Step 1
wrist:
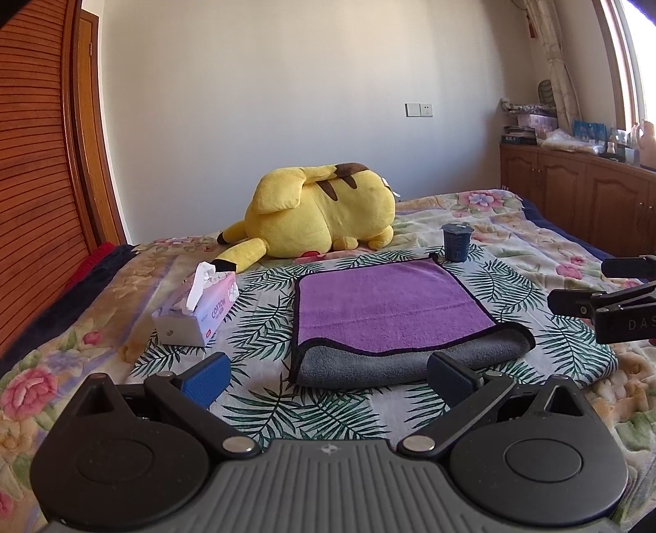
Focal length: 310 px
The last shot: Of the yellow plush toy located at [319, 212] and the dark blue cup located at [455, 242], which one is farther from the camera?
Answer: yellow plush toy
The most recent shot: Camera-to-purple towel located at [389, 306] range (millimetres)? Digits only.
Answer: 433
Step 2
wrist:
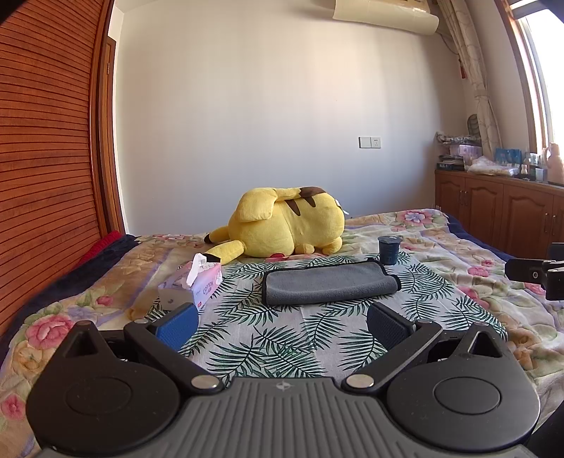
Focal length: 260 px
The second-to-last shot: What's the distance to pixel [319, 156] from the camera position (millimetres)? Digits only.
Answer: 1521
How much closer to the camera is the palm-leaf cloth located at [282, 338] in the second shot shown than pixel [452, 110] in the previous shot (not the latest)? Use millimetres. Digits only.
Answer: 1070
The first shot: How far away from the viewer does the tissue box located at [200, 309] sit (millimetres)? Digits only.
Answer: 382
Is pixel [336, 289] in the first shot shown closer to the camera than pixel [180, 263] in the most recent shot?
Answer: yes
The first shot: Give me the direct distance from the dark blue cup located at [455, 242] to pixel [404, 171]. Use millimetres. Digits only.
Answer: 1202
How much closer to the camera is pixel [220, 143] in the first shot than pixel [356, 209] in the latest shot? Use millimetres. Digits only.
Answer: 355
